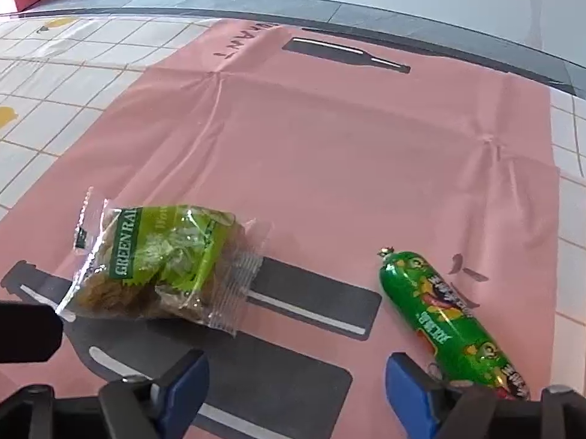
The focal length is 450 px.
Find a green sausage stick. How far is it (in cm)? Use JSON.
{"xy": [433, 309], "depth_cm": 16.4}
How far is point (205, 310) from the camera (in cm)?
16.4
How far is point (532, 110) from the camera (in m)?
0.288
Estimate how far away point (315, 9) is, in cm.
132.4
